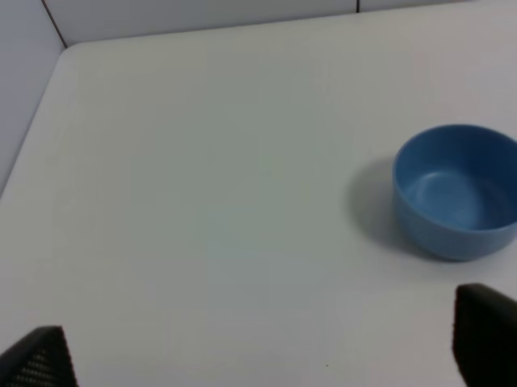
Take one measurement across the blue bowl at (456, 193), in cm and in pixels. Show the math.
Actual size ~ 11.8 cm
Edges: (454, 125), (454, 260)
Size in pixels = 260 - 125 = 135 px
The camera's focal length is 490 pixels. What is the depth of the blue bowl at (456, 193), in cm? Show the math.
Depth = focal length * actual size / size in pixels = 490 * 11.8 / 135 = 42.8 cm
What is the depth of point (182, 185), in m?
0.50
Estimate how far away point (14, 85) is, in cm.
55.8
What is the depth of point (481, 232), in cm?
36.0
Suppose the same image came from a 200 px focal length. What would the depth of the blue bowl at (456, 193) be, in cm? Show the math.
Depth = focal length * actual size / size in pixels = 200 * 11.8 / 135 = 17.5 cm
